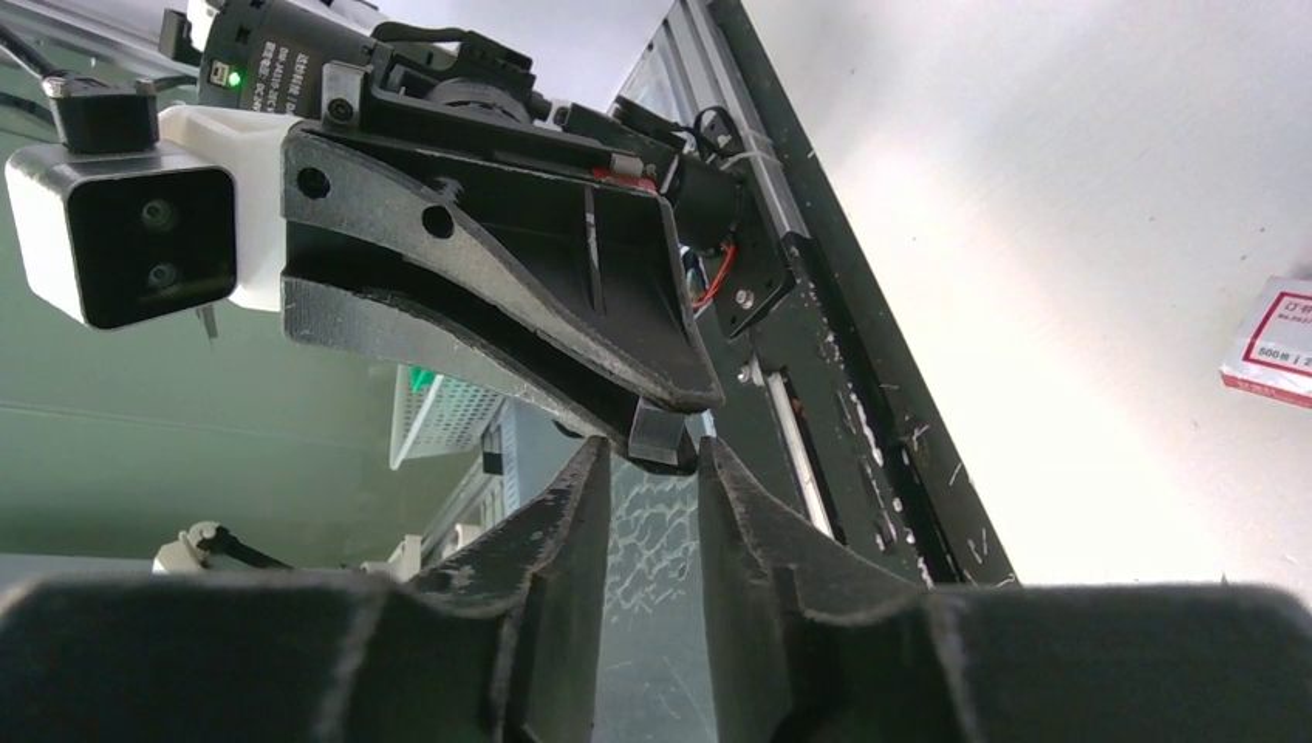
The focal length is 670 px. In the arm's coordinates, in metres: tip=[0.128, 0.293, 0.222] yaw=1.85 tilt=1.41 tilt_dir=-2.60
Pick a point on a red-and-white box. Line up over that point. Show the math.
Red-and-white box: pixel (1269, 359)
Going straight down, the gripper lands at: (653, 448)
Gap right in the image ≈ 0.062 m
Gap up in the image ≈ 0.043 m
Image right, in the arm's axes = (cos(yaw), sin(yaw)) = (cos(1.85), sin(1.85)) = (-0.276, 0.961)
Image up, in the arm's axes = (-sin(yaw), cos(yaw)) = (-0.961, -0.276)
Move = gap right × image right + gap up × image up = 0.062 × (-0.276, 0.961) + 0.043 × (-0.961, -0.276) = (-0.058, 0.048) m
Goal = tip + move = (0.128, 0.293) + (-0.058, 0.048) = (0.070, 0.341) m
Distance to move = √((-0.058)² + 0.048²) = 0.075 m
Already lined up (within 0.02 m)? 0.075 ≥ 0.02, so no
